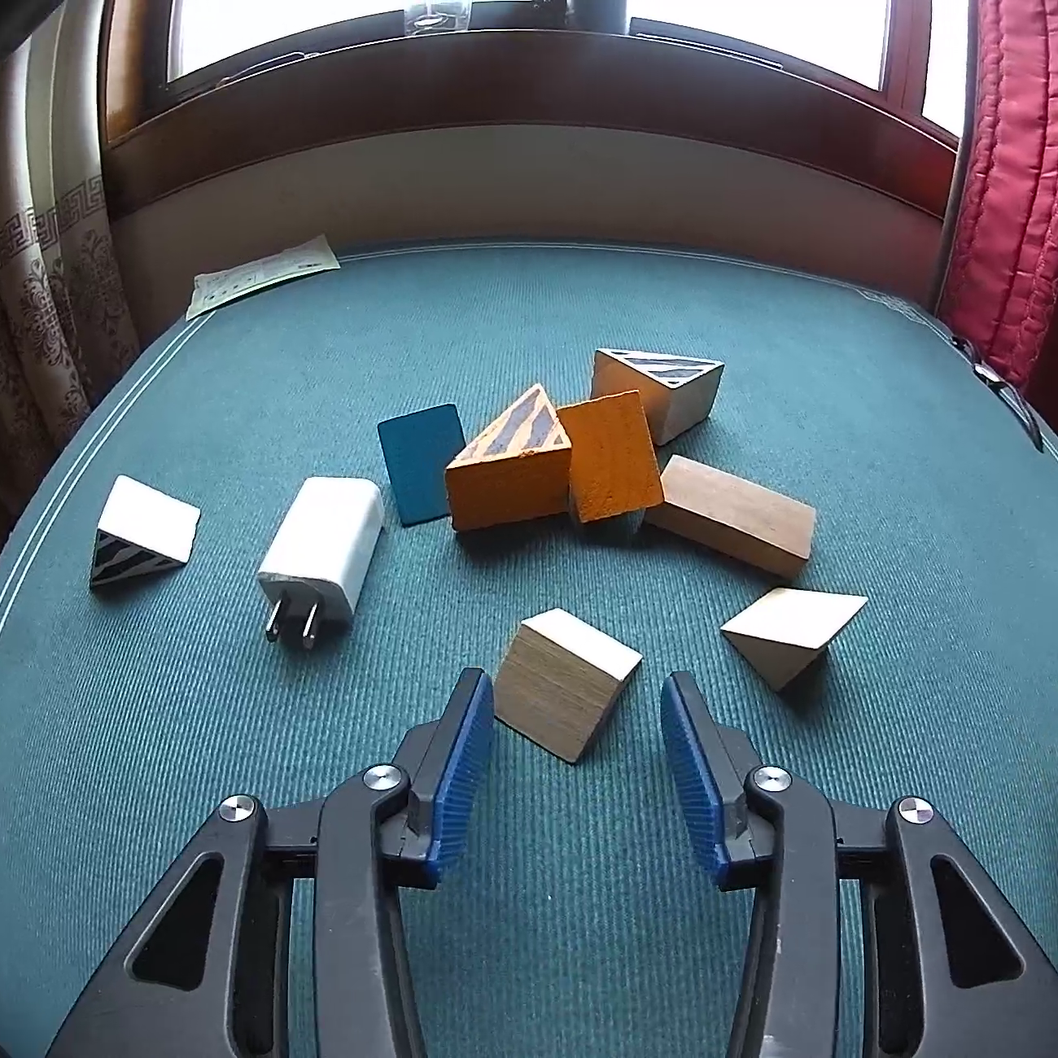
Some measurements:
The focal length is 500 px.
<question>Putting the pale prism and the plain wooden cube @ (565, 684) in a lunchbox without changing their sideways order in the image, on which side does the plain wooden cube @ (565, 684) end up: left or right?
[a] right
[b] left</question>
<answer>[b]</answer>
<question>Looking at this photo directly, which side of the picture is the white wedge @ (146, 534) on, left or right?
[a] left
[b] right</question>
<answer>[a]</answer>
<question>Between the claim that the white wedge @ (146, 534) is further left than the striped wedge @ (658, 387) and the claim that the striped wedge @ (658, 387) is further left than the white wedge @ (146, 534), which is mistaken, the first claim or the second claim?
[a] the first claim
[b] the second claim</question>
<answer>[b]</answer>
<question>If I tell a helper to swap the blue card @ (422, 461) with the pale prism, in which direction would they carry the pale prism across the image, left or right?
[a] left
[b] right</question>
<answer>[a]</answer>
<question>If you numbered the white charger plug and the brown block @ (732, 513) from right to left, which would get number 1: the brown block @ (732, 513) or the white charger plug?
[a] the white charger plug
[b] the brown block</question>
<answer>[b]</answer>
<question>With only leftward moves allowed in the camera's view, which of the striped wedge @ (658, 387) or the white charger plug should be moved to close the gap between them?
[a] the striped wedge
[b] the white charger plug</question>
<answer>[a]</answer>
